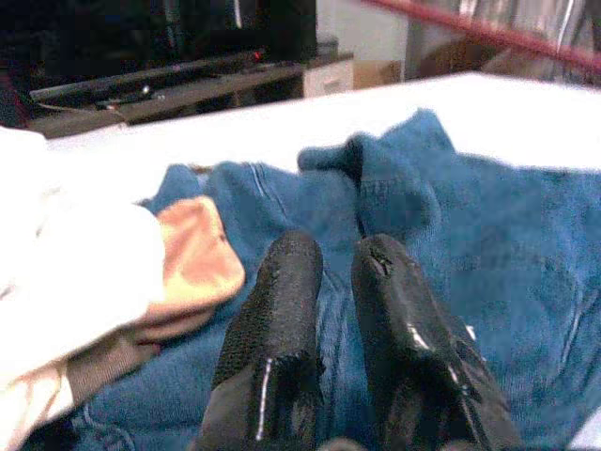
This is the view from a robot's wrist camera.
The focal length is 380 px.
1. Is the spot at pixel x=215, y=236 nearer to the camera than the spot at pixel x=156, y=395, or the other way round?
spot at pixel x=156, y=395
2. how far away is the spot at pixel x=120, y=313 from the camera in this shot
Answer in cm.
16.9
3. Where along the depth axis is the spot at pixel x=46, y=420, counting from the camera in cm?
13.0
